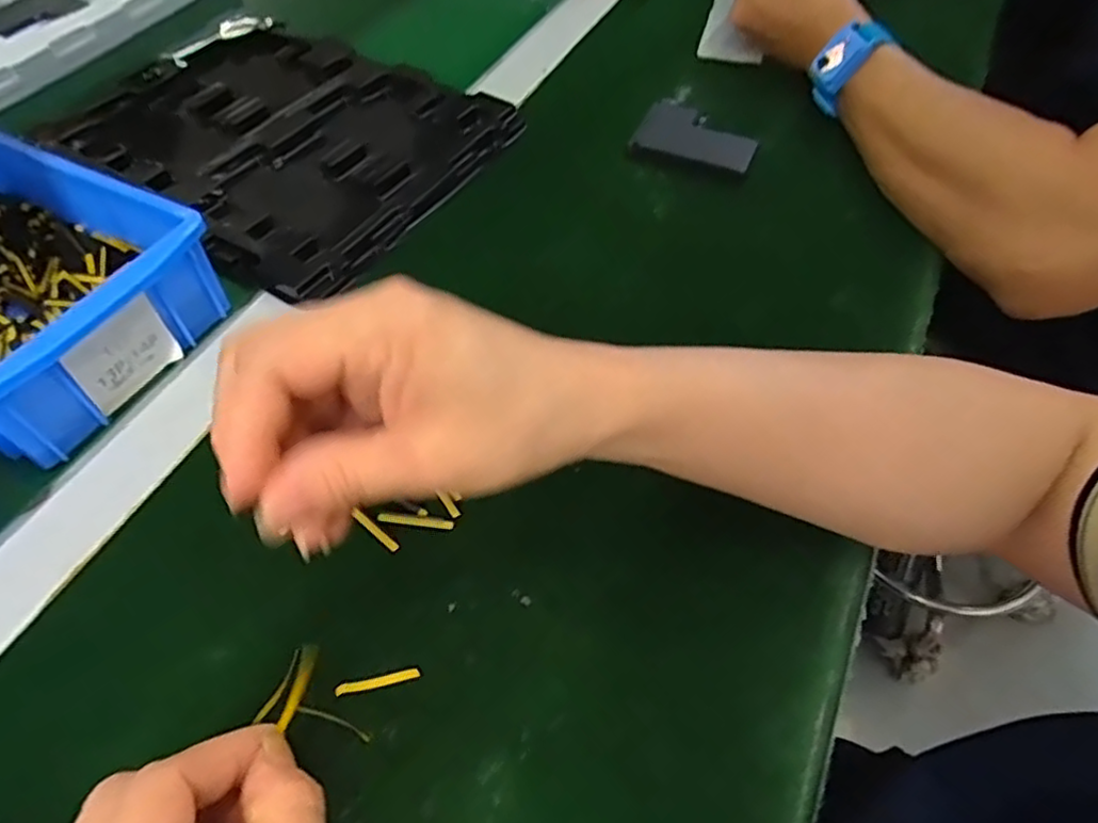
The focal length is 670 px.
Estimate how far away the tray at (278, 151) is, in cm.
46.8
